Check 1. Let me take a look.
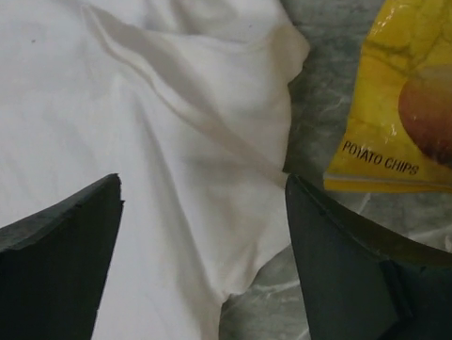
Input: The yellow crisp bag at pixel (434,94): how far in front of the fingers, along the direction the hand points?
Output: Estimated 3.2 cm.
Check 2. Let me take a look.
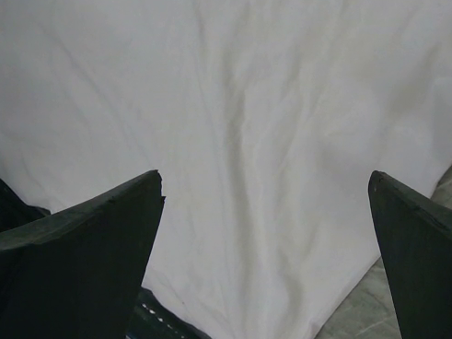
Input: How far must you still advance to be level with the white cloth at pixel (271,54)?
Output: Around 13.5 cm forward.
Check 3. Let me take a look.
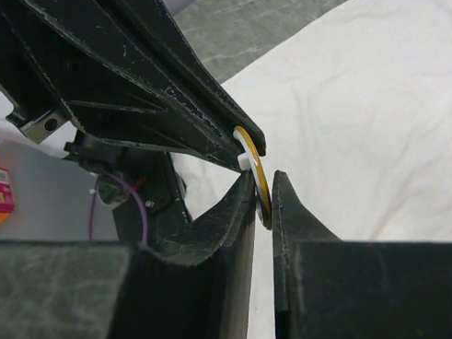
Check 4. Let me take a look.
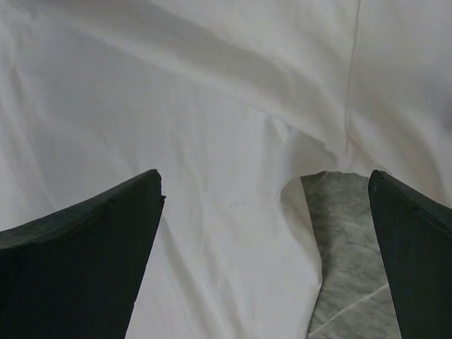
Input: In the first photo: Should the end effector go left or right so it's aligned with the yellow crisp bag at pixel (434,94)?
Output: My answer: right.
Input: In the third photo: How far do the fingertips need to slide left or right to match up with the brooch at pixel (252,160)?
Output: 0.5 cm left, roughly.
